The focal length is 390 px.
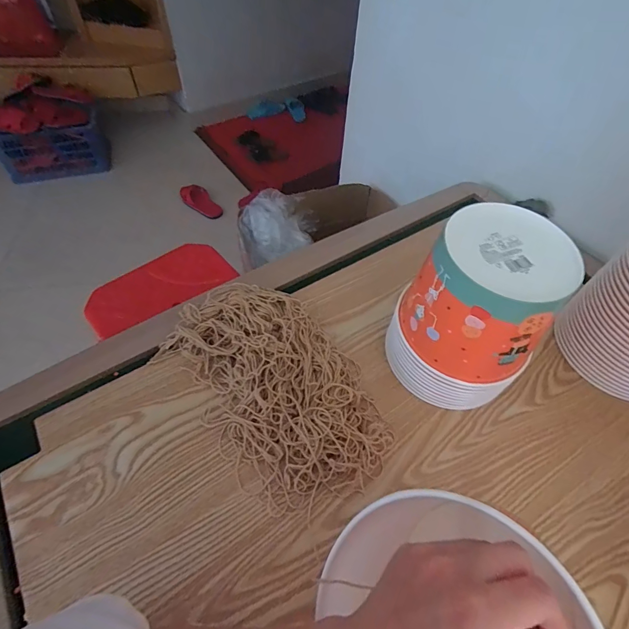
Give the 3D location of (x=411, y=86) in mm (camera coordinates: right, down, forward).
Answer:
(230, -540, 888)

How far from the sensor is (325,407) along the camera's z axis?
448mm

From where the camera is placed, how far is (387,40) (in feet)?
2.769

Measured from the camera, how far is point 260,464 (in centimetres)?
43.8

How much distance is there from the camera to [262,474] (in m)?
0.435

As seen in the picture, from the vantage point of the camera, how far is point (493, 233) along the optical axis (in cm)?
38.4

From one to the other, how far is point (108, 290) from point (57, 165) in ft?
4.904

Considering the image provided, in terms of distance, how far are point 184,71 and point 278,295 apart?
6.462 feet

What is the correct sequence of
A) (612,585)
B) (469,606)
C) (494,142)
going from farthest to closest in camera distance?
(494,142)
(612,585)
(469,606)

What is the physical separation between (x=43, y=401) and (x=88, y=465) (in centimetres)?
12.1

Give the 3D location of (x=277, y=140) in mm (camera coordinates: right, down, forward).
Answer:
(-213, -1029, 2236)

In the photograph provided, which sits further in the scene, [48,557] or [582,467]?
[582,467]

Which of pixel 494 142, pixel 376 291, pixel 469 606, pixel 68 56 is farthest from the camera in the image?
pixel 68 56

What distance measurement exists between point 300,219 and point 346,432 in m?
0.722

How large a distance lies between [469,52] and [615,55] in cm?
26.0

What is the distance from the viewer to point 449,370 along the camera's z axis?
42.2cm

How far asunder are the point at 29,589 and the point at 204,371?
253 mm

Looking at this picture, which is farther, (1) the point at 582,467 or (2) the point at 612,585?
(1) the point at 582,467

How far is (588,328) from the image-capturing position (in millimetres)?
507

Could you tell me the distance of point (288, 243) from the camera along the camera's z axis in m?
0.940

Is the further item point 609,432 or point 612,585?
point 609,432

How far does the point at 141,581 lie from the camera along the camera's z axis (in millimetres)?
388

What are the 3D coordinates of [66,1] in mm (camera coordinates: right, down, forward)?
(-1097, -1393, 1680)
